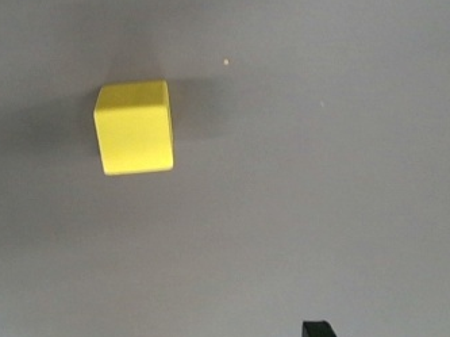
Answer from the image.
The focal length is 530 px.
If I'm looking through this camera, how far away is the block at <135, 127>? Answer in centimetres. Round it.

Roughly 36 cm.

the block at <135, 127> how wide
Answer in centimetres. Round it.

Roughly 5 cm.

